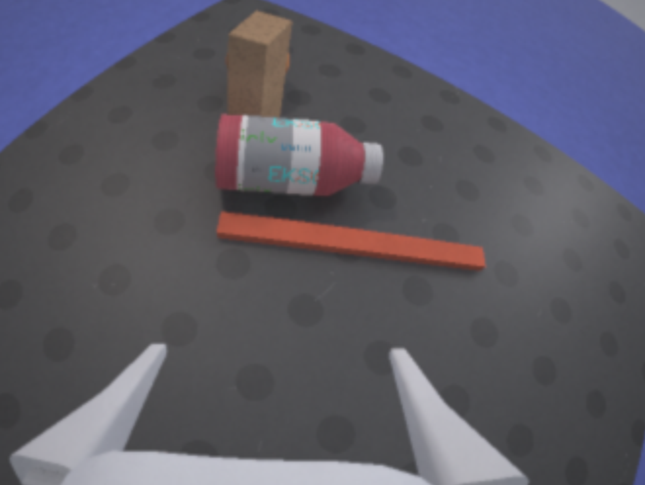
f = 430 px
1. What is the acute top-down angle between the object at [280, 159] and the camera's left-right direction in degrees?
About 2°
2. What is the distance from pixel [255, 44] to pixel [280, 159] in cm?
About 8 centimeters
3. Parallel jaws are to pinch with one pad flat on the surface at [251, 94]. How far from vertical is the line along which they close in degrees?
About 90°
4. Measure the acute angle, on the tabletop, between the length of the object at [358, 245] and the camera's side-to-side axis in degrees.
About 3°
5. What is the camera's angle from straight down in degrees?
About 33°
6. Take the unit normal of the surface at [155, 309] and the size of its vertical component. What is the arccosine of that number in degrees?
About 0°
